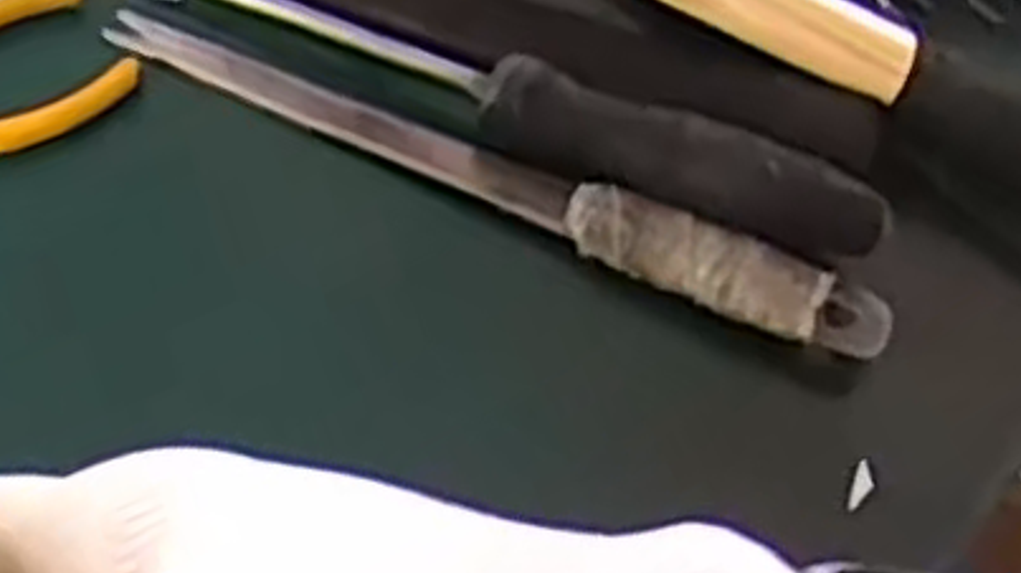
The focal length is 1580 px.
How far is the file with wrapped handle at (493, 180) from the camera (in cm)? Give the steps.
Edge pixels: (108, 25), (888, 341)
Actual size ~ 21.5 cm
Apparent size = sqrt((888 - 108)**2 + (341 - 25)**2) = 842 px
Depth = focal length * actual size / apparent size = 1580 * 21.5 / 842 = 40.3 cm
